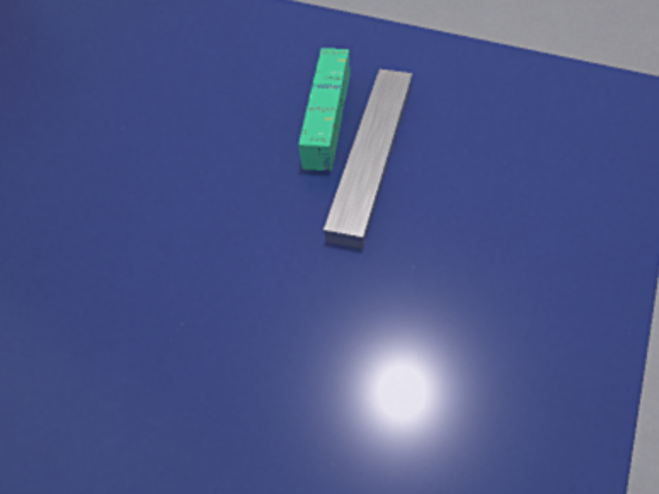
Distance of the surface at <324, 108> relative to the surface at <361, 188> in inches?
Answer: 3 in.
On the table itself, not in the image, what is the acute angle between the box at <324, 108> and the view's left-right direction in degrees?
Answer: 82 deg.
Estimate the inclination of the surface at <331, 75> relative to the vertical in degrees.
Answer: 90 deg.
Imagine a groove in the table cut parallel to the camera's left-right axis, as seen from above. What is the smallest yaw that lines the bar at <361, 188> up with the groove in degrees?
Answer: 74 deg.
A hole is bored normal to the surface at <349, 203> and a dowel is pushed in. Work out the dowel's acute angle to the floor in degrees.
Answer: 90 deg.
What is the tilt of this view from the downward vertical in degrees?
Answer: 35 deg.
